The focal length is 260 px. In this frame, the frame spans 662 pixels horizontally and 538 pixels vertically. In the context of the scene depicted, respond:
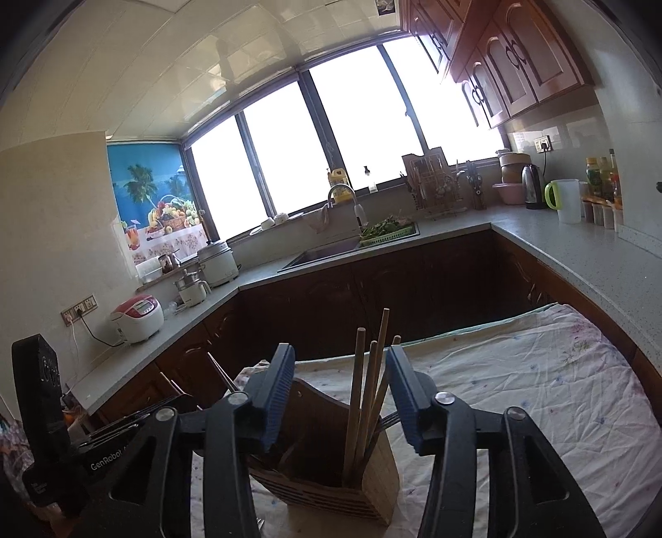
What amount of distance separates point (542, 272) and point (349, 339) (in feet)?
3.421

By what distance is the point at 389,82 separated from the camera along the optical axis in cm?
141.9

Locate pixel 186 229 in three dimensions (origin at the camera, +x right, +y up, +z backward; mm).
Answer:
(-1308, 480, -1921)

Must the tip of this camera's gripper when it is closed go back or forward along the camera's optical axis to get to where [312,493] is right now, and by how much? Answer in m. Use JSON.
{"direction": "forward", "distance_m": 0.046}

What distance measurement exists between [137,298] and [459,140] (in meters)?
2.257

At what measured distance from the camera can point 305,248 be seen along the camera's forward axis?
1.845m

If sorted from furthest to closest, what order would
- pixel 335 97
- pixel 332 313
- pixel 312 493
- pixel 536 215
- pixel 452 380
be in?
pixel 335 97, pixel 332 313, pixel 536 215, pixel 452 380, pixel 312 493

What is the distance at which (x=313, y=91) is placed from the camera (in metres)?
1.564

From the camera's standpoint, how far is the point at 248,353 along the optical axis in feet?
4.695

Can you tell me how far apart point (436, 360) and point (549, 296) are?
445 millimetres

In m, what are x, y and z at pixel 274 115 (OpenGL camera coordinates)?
(-0.505, 1.383, -1.723)

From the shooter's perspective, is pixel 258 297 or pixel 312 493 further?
pixel 258 297

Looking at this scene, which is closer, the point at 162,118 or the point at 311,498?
the point at 311,498

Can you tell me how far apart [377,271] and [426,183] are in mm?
612

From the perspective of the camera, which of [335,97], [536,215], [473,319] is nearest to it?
[536,215]

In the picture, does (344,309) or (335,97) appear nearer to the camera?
(344,309)

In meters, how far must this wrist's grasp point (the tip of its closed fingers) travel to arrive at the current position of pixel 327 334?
1.313

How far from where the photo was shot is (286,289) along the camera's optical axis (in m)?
1.376

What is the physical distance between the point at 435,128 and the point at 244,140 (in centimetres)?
154.5

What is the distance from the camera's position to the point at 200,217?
6.939 ft

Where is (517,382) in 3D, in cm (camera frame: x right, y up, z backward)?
(27.4, -14.8, -29.3)

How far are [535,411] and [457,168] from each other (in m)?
1.400

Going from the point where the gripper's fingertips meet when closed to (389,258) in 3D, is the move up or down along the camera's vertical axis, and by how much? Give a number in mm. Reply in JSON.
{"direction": "up", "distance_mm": 154}

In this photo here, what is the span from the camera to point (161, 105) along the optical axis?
119.1 cm

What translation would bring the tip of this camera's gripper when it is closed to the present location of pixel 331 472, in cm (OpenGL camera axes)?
(-0.6, -13.4, -5.6)

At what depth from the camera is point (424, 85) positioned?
4.456 ft

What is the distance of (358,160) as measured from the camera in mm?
1707
